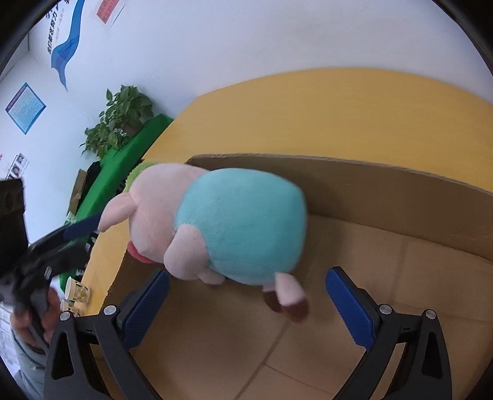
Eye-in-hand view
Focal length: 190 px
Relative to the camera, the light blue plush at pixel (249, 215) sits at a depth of 5 inches.
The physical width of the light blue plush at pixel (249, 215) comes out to 4 inches.
